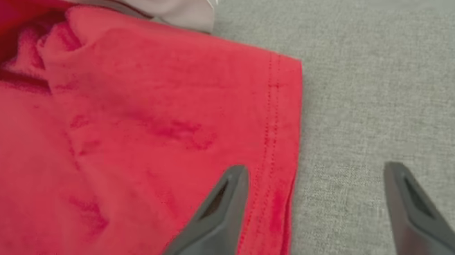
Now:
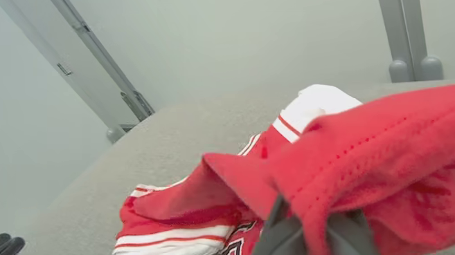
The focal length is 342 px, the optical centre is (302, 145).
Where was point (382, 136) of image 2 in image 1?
moved
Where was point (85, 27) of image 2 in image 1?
out of view
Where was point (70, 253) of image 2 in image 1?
out of view
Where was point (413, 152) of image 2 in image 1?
moved
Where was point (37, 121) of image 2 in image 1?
out of view
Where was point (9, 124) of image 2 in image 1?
out of view
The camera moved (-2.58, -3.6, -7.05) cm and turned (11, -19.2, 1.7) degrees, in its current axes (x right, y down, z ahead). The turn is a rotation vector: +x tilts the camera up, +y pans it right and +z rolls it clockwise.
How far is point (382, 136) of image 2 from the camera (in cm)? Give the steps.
Match in image 1: it moved, so can't triangulate
Estimated depth ≈ 9.6 cm
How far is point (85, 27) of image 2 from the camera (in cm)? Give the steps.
Match in image 1: out of view, so can't triangulate
Estimated depth ≈ 109.5 cm
